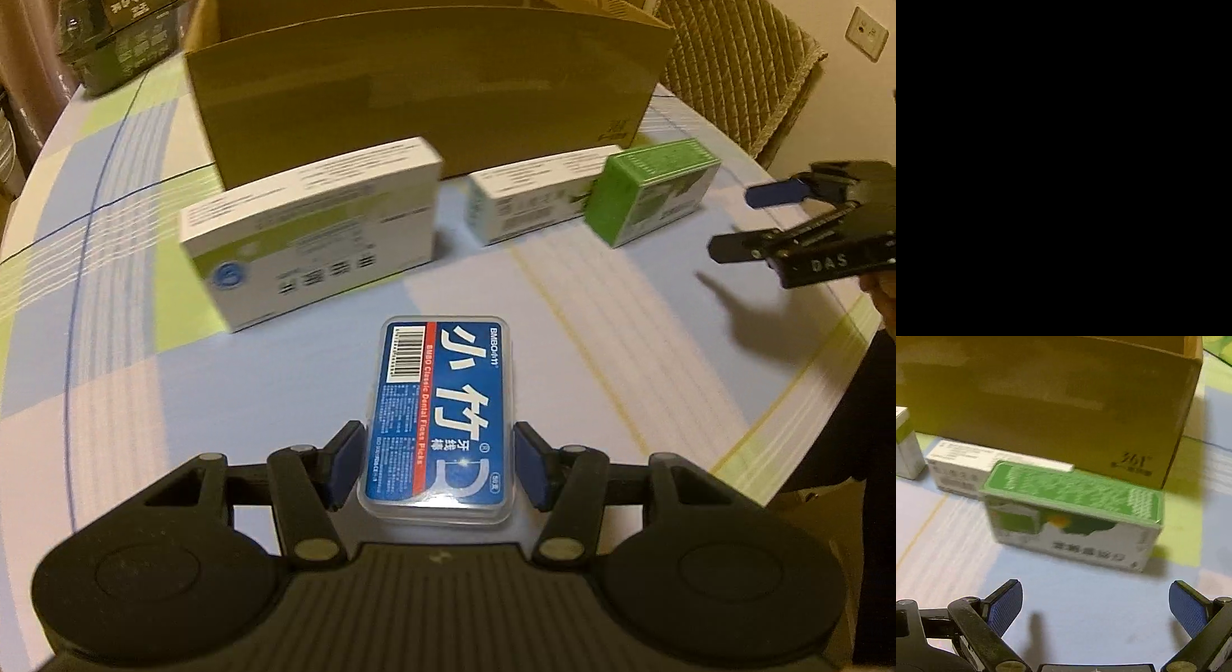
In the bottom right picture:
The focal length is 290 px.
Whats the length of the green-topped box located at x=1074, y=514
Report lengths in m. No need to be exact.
0.11m
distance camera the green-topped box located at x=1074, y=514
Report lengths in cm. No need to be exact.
17cm
